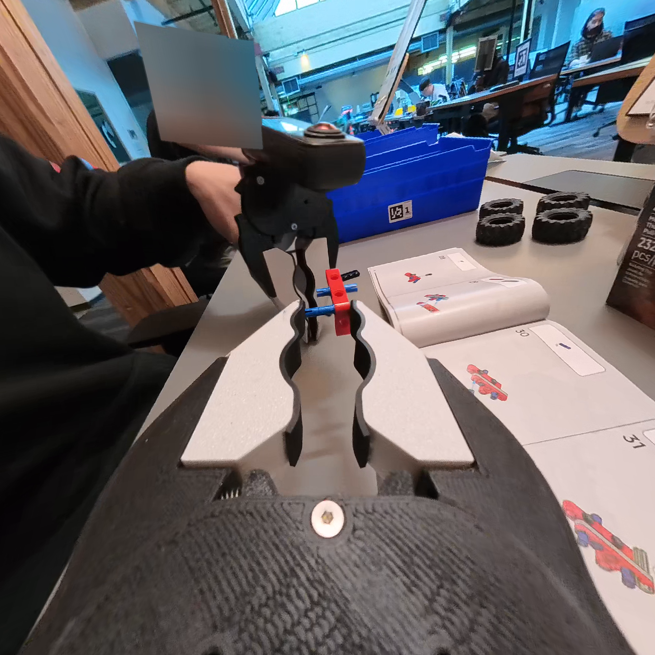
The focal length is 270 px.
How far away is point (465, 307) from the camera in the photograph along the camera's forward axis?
0.238 meters

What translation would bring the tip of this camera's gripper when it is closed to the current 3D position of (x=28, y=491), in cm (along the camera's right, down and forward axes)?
(-21.8, 13.4, 4.8)

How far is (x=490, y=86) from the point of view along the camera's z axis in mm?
3268

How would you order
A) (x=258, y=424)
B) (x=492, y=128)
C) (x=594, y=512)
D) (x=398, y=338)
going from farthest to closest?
(x=492, y=128) > (x=594, y=512) > (x=398, y=338) > (x=258, y=424)

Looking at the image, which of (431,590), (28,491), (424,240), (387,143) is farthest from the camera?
(387,143)

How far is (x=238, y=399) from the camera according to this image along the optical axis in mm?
78

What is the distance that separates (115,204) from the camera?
0.976 feet

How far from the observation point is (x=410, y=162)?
0.422 metres

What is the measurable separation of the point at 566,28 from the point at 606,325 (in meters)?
6.921

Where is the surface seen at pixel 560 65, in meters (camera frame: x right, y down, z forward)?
(2.233, -2.512, 2.636)

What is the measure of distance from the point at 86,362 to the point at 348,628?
35.0cm

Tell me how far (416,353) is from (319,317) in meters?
0.226

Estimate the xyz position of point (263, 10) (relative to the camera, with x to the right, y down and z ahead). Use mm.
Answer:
(-1147, -5660, 4900)

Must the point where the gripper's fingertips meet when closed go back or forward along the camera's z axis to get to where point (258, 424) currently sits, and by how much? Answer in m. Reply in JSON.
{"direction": "back", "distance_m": 0.082}

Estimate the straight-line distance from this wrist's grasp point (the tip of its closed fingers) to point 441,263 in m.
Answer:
0.262

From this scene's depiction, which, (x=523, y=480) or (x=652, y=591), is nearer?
(x=523, y=480)

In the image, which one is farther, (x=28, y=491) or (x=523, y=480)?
(x=28, y=491)

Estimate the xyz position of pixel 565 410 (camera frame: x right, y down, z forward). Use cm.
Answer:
(14.8, 5.1, 17.1)

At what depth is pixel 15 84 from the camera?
562 millimetres

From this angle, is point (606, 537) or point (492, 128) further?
point (492, 128)

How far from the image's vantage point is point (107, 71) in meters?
3.749

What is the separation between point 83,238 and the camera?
324 mm

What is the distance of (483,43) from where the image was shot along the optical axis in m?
3.043

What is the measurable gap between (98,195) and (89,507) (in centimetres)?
30.7

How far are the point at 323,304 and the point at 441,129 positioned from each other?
4.118 m

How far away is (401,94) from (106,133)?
4242mm

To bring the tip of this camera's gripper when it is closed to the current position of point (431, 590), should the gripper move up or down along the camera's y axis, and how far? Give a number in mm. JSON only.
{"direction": "down", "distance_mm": 54}
